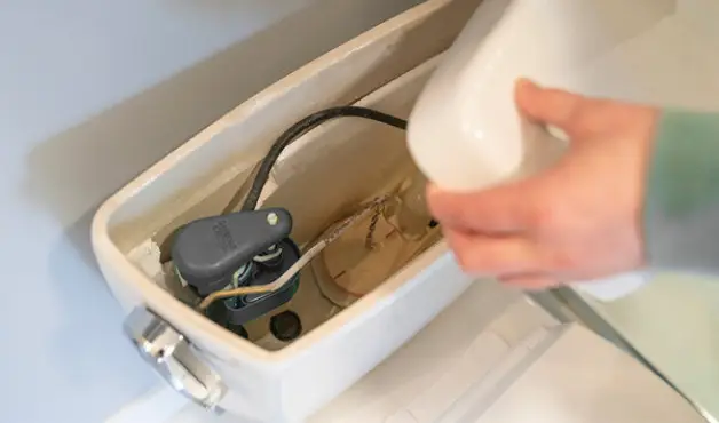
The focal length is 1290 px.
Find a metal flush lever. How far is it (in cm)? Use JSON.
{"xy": [174, 358], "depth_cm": 87.3}
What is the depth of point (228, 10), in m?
0.871
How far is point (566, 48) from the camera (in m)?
0.820
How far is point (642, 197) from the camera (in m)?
0.664
